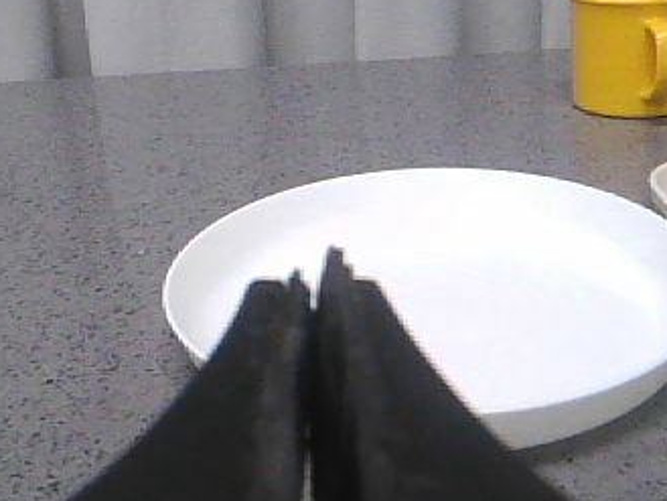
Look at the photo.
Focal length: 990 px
Given pixel (153, 485) and the round white plate near (479, 291), return the one farther from the camera.
the round white plate near (479, 291)

how far away is pixel (382, 390) from the camera in this shot
(Unit: millimetres) A rough figure will do.
94 mm

Tell me the depth offset from pixel (455, 248) to pixel (599, 15). (Unit: millimetres) A rough figure will do.
120 mm

